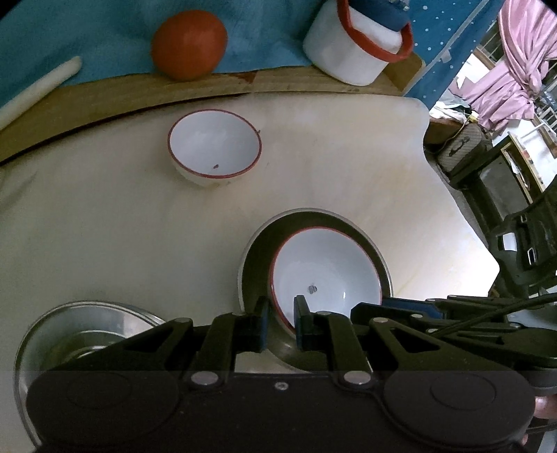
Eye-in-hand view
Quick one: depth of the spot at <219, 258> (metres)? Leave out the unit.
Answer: 0.209
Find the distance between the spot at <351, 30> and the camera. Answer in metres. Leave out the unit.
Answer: 0.199
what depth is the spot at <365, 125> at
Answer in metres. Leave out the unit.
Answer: 0.331
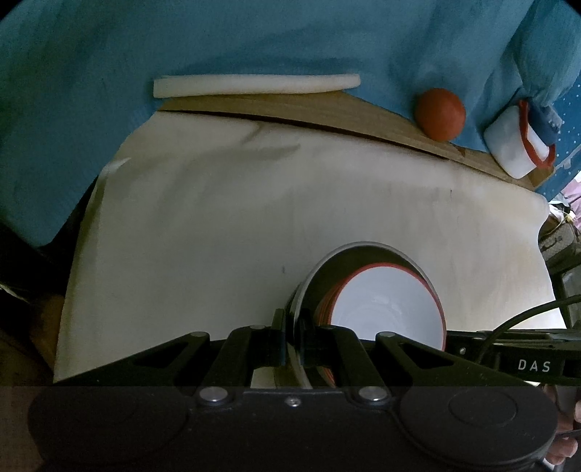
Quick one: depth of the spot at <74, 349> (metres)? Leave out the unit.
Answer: 0.130
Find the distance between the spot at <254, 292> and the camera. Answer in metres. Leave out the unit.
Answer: 0.213
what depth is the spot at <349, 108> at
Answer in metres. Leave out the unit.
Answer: 0.272
